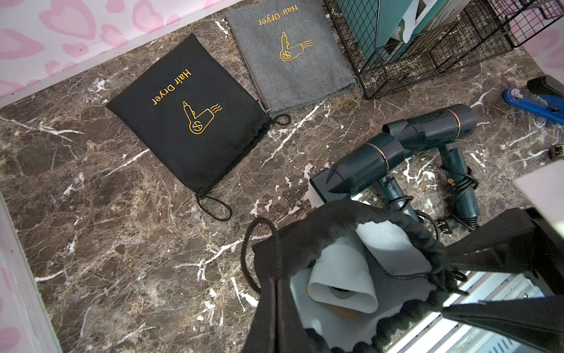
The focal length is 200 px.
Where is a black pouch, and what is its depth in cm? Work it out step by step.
Location: (191, 112)
Edges: (164, 164), (244, 89)
Size in the image = sqrt((244 - 164)^2 + (164 - 89)^2) = 110 px
True size ≈ 19.9 cm
Depth = focal length * true size / size in the image = 200 * 19.9 / 110 = 36.2 cm
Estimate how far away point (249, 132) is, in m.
0.375
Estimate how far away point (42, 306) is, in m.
0.313
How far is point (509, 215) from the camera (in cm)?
15.7
